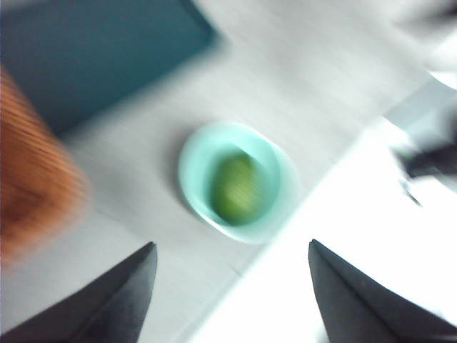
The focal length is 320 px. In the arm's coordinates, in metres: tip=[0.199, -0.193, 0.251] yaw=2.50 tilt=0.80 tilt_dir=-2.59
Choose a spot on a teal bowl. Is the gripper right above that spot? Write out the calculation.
Teal bowl: at (265, 153)
Spot straight below the gripper: (153, 280)
Gap right in the image ≈ 0.113 m
Gap up in the image ≈ 0.142 m
Image right, in the arm's axes = (cos(yaw), sin(yaw)) = (cos(2.50), sin(2.50)) = (-0.801, 0.598)
Image up, in the arm's axes = (-sin(yaw), cos(yaw)) = (-0.598, -0.801)
Move = gap right · image right + gap up · image up = 0.113 · (-0.801, 0.598) + 0.142 · (-0.598, -0.801) = (-0.175, -0.046) m
Goal = tip + move = (0.199, -0.193) + (-0.175, -0.046) = (0.024, -0.239) m
Length of the move = √((-0.175)² + (-0.046)²) = 0.181 m
Lined up (within 0.02 m)? 0.181 ≥ 0.02, so no
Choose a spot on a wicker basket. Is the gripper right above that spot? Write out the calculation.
Wicker basket: at (43, 192)
Spot straight below the gripper: (153, 280)
Gap right in the image ≈ -0.106 m
Gap up in the image ≈ 0.072 m
Image right, in the arm's axes = (cos(yaw), sin(yaw)) = (cos(2.50), sin(2.50)) = (-0.801, 0.598)
Image up, in the arm's axes = (-sin(yaw), cos(yaw)) = (-0.598, -0.801)
Move = gap right · image right + gap up · image up = -0.106 · (-0.801, 0.598) + 0.072 · (-0.598, -0.801) = (0.042, -0.121) m
Goal = tip + move = (0.199, -0.193) + (0.042, -0.121) = (0.241, -0.314) m
Length of the move = √(0.042² + (-0.121)²) = 0.128 m
Lined up (within 0.02 m)? 0.128 ≥ 0.02, so no
